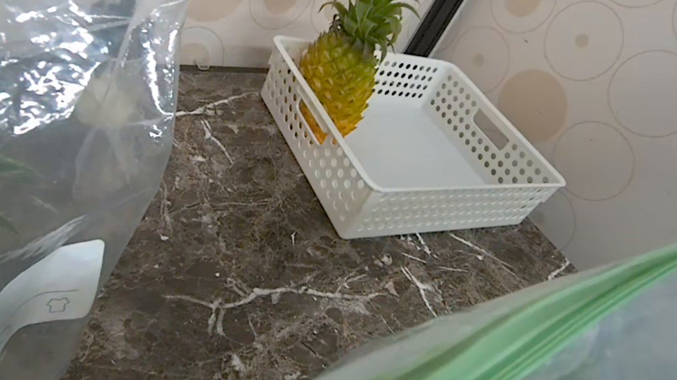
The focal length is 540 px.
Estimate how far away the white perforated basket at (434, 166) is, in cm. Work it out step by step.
Actual size ~ 36.7 cm
Edge pixels: (281, 132), (558, 173)
Size in the image = sqrt((558 - 281)**2 + (173 - 132)**2) = 280 px
Depth = focal length * actual size / size in the image = 540 * 36.7 / 280 = 70.8 cm
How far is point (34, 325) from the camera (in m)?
0.247
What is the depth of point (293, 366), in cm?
43.6
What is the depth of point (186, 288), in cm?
45.2
